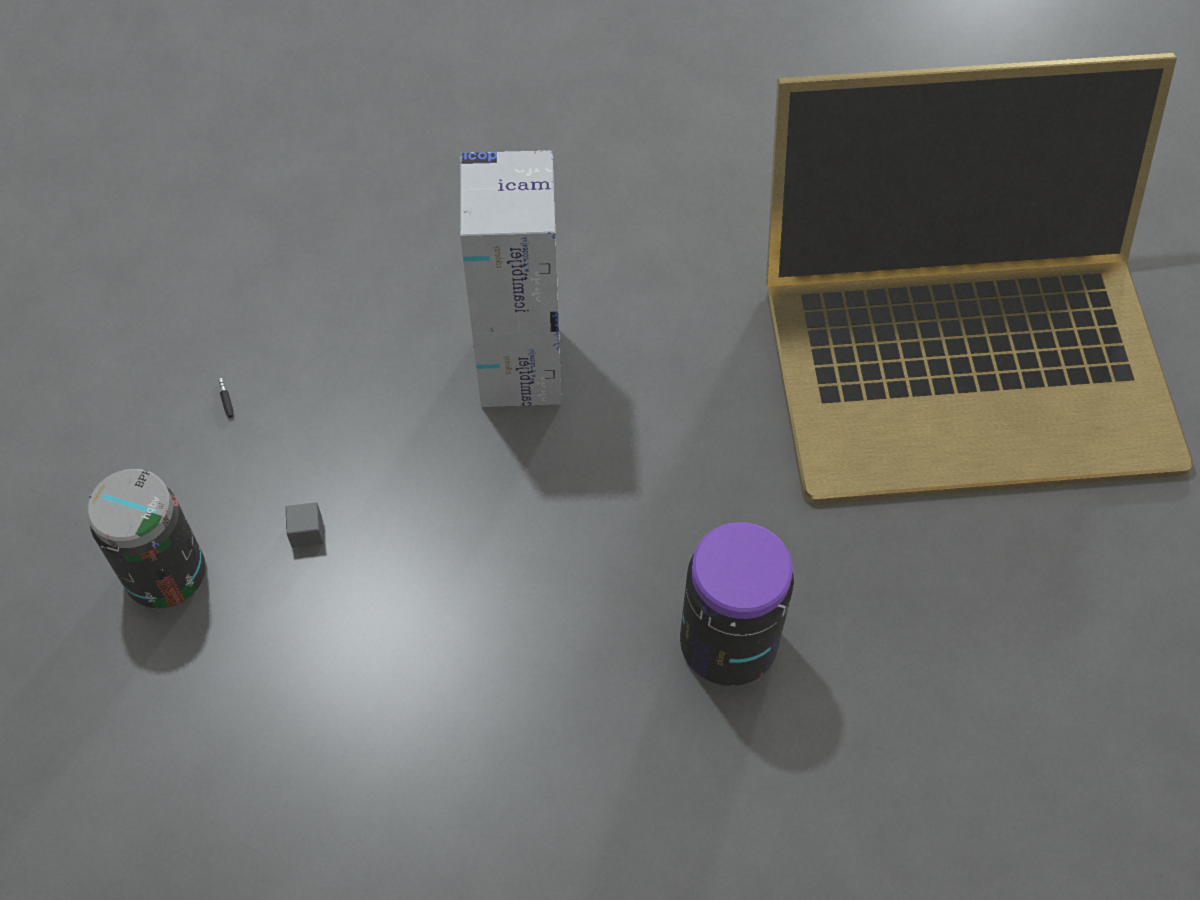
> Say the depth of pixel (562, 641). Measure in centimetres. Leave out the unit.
116.5
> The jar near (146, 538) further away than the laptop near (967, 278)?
No
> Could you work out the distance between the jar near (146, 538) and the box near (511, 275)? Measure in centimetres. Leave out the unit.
32.2
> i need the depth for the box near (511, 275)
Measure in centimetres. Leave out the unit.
112.0
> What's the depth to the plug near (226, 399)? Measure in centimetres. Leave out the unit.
126.8
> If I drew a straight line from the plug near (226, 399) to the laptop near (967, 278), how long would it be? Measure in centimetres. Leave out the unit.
64.0
